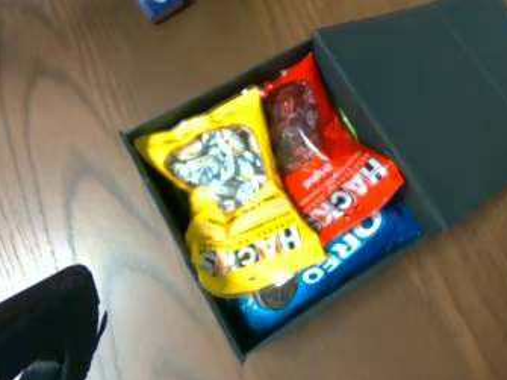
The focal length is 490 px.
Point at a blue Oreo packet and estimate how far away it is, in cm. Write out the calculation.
Pixel: (388, 229)
Opposite edges: (243, 321), (412, 217)
Span in the image = sqrt((412 - 243)**2 + (321 - 217)**2) = 198 px
Actual span ~ 16.2 cm
Depth = focal length * actual span / span in the image = 490 * 16.2 / 198 = 40.1 cm
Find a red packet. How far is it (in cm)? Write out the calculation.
Pixel: (341, 179)
Opposite edges: (271, 84), (368, 216)
Span in the image = sqrt((368 - 271)**2 + (216 - 84)**2) = 164 px
Actual span ~ 14.1 cm
Depth = focal length * actual span / span in the image = 490 * 14.1 / 164 = 42.1 cm
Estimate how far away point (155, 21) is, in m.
0.498
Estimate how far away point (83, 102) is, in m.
0.474
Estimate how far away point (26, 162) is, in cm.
45.1
